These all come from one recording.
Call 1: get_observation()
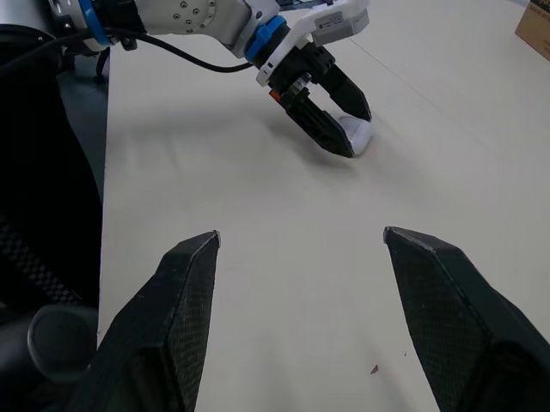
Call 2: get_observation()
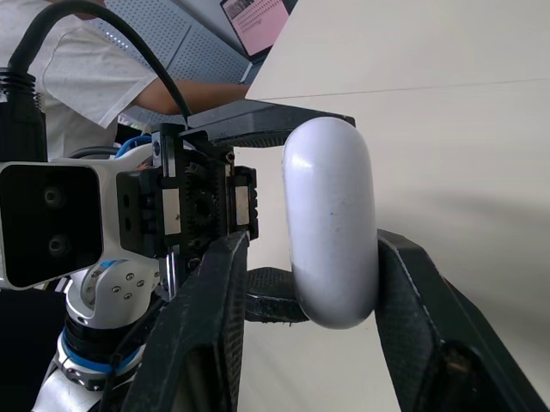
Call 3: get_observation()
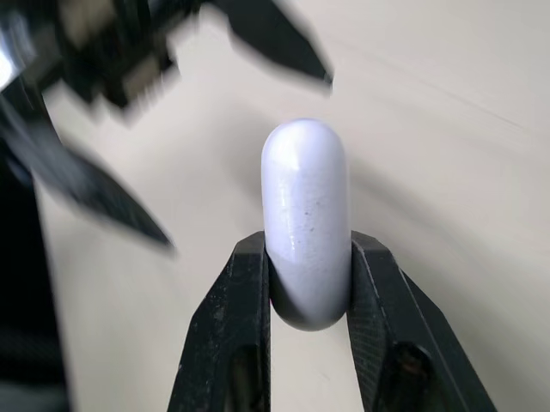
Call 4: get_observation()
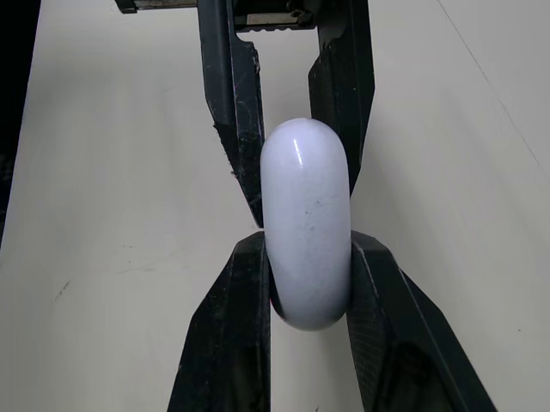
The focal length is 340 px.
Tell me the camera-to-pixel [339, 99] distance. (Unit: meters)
0.100 m from the camera.
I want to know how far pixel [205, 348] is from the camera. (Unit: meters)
0.061 m or so.
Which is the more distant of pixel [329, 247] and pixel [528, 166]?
Pixel [528, 166] is the farther one.
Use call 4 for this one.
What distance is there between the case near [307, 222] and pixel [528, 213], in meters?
Around 0.224 m, point to point.
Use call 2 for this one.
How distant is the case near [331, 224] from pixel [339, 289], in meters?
0.017 m or so.
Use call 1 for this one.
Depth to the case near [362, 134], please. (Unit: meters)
That's 0.345 m.
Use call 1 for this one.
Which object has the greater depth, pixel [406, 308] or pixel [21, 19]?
Pixel [21, 19], it's more distant.
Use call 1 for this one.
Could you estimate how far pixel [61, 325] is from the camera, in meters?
Maybe 0.351 m.
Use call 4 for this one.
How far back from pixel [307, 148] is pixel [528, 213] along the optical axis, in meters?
My estimate is 0.153 m.
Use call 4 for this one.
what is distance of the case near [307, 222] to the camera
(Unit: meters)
That's 0.072 m.
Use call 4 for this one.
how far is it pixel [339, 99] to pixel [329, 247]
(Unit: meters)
About 0.049 m, straight-line.
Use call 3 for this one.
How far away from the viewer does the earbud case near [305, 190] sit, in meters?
Looks like 0.074 m.
